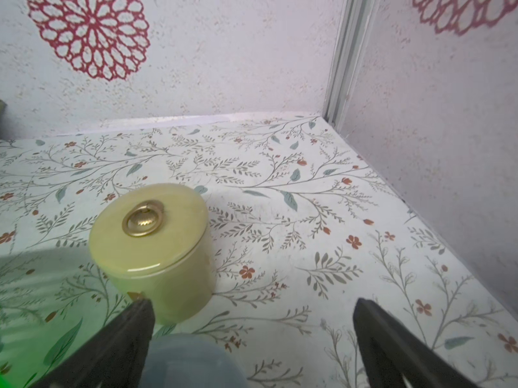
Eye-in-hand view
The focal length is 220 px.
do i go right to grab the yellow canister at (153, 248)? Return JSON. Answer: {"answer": false}
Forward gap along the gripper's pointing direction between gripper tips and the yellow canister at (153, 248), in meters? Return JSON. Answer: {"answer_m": 0.046}
